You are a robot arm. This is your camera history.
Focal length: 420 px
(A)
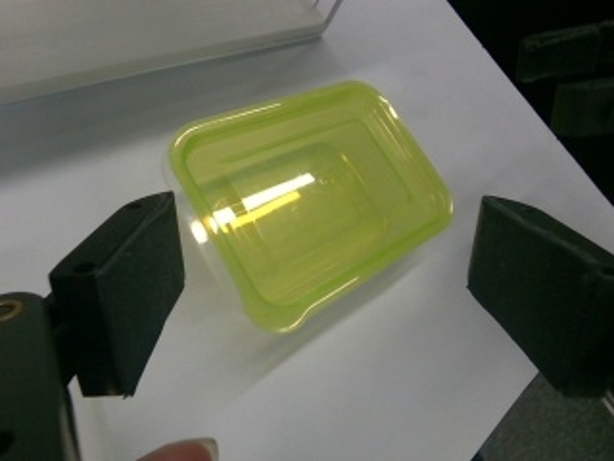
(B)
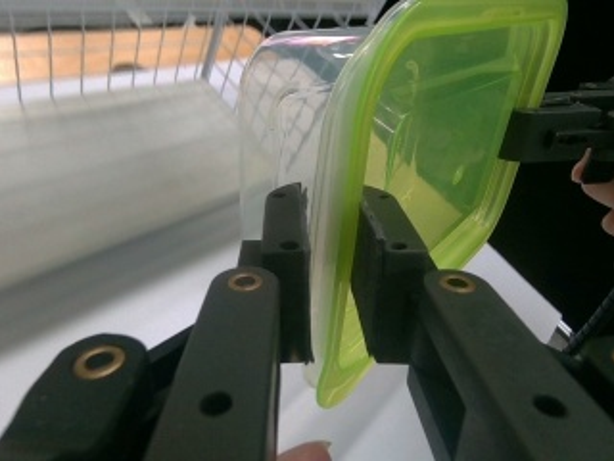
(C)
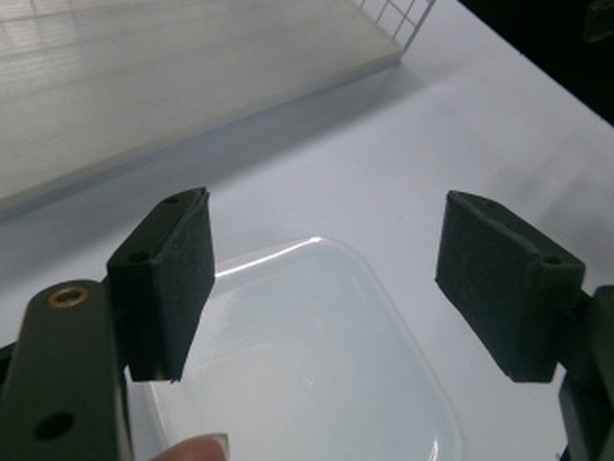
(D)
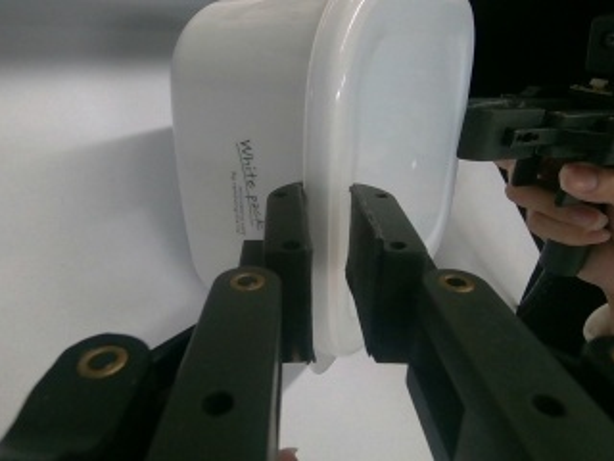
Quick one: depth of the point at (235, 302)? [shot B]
Depth: 0.068 meters.
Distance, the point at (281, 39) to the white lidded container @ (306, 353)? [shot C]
0.271 meters or so.
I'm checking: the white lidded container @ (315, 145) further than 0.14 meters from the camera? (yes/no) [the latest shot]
No.
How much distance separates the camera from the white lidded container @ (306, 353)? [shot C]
It's roughly 0.233 meters from the lens.
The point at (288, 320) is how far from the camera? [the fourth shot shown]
Approximately 0.082 meters.
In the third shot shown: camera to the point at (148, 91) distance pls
It's 0.283 meters away.
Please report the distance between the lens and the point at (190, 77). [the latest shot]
It's about 0.138 meters away.
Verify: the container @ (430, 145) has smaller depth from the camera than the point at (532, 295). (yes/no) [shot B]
Yes.
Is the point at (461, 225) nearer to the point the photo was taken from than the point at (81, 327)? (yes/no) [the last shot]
No.
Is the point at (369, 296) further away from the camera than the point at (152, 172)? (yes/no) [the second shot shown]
No.
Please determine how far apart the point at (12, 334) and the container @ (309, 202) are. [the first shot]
That's roughly 0.217 meters.
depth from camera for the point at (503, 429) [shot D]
Maybe 0.049 meters.
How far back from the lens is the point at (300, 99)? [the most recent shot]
About 0.116 meters from the camera.
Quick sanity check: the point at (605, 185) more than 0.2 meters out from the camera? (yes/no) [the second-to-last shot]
Yes.
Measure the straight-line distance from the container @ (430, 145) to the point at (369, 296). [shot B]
That's roughly 0.120 meters.
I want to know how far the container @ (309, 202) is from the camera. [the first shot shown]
0.272 meters from the camera.
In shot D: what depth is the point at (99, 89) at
Looks like 0.158 meters.
